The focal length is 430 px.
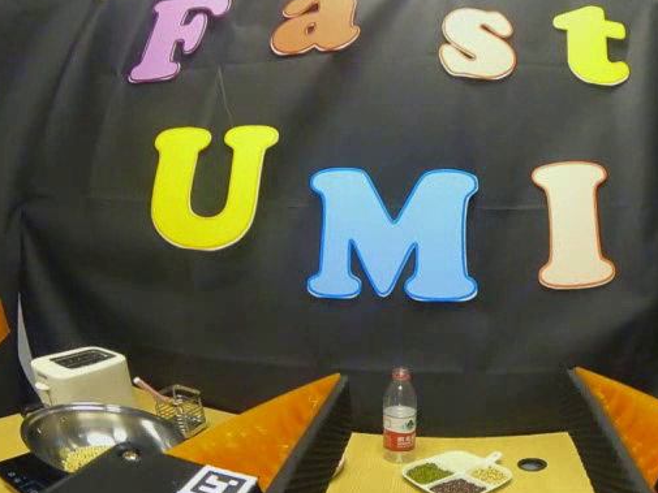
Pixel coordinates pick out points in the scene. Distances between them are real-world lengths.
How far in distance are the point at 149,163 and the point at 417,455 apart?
94.2 centimetres

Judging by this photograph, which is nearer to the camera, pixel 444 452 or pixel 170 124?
pixel 444 452

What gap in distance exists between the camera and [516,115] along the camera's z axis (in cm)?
82.1

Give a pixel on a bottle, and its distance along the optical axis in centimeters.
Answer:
[399,415], 68.1 centimeters

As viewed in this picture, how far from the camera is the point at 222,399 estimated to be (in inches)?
35.07

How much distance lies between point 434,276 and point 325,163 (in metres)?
0.362

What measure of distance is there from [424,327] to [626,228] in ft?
1.627

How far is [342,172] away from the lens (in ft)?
2.941

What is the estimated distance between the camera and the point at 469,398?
76.6cm

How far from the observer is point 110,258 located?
963mm

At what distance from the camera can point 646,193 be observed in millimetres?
718

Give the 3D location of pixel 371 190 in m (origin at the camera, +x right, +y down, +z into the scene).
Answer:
(0.089, -0.134, 0.877)

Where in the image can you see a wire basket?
(177, 406)

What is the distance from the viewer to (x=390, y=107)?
0.888 m

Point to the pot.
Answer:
[99,432]

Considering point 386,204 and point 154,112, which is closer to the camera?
point 386,204

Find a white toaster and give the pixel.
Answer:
(82, 373)

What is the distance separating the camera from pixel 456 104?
85.4 cm

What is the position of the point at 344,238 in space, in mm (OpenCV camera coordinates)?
(32, -18, 878)

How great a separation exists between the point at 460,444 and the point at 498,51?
1014 millimetres
